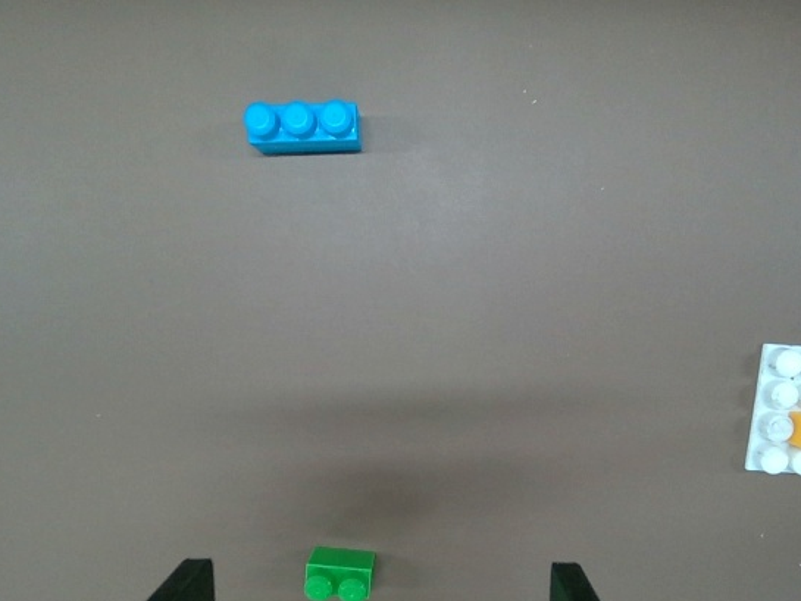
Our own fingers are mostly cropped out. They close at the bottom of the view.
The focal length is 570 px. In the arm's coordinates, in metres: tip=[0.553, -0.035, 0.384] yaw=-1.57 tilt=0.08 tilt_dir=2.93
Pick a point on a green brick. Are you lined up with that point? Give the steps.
Green brick: at (335, 572)
Where the gripper would land: (416, 357)
Error right in the image: about -0.079 m
Error up in the image: about -0.199 m
Image right, in the arm's axes = (cos(yaw), sin(yaw)) = (cos(-1.57), sin(-1.57)) = (0.001, -1.000)
Image up, in the arm's axes = (-sin(yaw), cos(yaw)) = (1.000, 0.001)
Move = error right * image right + error up * image up = -0.079 * (0.001, -1.000) + (-0.199) * (1.000, 0.001) = (-0.199, 0.079) m
Goal = tip + move = (0.553, -0.035) + (-0.199, 0.079) = (0.354, 0.044) m
Length of the move = sqrt((-0.199)^2 + 0.079^2) = 0.214 m
Lined up (within 0.02 m)? 0.214 >= 0.02, so no
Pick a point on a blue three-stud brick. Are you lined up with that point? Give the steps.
Blue three-stud brick: at (296, 128)
Where the gripper would land: (416, 357)
Error right in the image: about -0.096 m
Error up in the image: about 0.203 m
Image right, in the arm's axes = (cos(yaw), sin(yaw)) = (cos(-1.57), sin(-1.57)) = (0.001, -1.000)
Image up, in the arm's axes = (-sin(yaw), cos(yaw)) = (1.000, 0.001)
Move = error right * image right + error up * image up = -0.096 * (0.001, -1.000) + 0.203 * (1.000, 0.001) = (0.203, 0.096) m
Goal = tip + move = (0.553, -0.035) + (0.203, 0.096) = (0.756, 0.061) m
Length of the move = sqrt(0.203^2 + 0.096^2) = 0.225 m
Lined up (within 0.02 m)? 0.225 >= 0.02, so no
